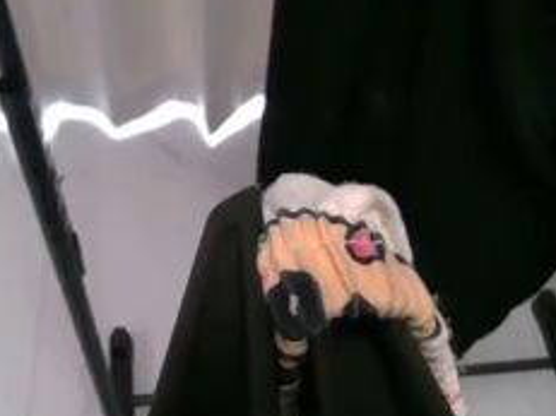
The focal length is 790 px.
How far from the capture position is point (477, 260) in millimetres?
792

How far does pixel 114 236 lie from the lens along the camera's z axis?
144.2 centimetres

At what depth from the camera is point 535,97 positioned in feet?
2.06

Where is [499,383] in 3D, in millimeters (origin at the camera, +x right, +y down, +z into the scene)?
(356, 289, 1304)

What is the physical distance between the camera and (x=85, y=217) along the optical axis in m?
1.46

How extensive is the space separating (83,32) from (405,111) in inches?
35.69

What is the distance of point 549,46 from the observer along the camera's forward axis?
1.976ft

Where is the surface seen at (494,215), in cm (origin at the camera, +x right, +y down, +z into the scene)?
(19.5, 0.8, 73.7)

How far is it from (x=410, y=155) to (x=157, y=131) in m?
0.92

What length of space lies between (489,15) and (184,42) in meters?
0.97

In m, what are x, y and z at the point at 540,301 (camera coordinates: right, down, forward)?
(0.444, 0.163, 1.381)

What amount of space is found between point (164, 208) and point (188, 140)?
0.17 m

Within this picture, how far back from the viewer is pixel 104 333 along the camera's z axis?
1319mm

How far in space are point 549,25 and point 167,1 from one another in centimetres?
95.7

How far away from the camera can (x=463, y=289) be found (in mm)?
831

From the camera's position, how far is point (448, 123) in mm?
702

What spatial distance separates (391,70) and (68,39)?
0.92 metres

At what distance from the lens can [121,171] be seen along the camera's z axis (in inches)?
60.17
